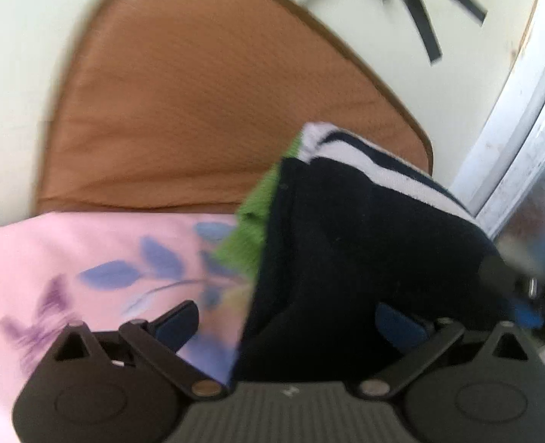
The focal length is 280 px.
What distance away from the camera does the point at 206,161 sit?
203mm

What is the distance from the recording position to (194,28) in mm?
140

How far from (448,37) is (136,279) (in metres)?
0.340

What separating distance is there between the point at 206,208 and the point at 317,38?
0.156m

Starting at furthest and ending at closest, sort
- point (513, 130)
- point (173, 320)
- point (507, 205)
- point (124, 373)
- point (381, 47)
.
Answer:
1. point (507, 205)
2. point (513, 130)
3. point (381, 47)
4. point (173, 320)
5. point (124, 373)

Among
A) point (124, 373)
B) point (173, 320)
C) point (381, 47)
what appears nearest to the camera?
point (124, 373)

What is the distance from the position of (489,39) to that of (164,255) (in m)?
0.394

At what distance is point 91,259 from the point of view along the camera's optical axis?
0.170 meters

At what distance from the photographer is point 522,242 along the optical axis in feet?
0.930

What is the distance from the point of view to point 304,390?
0.056 m

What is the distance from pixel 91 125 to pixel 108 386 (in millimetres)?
171

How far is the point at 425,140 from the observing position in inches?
10.76

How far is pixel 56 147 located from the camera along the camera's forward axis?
6.18 inches

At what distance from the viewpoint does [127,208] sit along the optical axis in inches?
8.00

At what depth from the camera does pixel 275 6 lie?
14.6cm

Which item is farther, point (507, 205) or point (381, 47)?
point (507, 205)

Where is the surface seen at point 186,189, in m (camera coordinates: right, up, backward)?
(-0.066, 0.025, -0.212)

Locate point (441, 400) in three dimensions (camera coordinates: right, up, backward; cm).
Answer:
(3.7, -3.9, -4.5)

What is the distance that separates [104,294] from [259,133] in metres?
0.155

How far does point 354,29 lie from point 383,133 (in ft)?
0.336

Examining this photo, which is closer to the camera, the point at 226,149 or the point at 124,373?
the point at 124,373

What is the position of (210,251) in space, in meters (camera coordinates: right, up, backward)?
(-0.045, -0.021, -0.202)

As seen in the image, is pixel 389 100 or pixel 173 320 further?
pixel 389 100
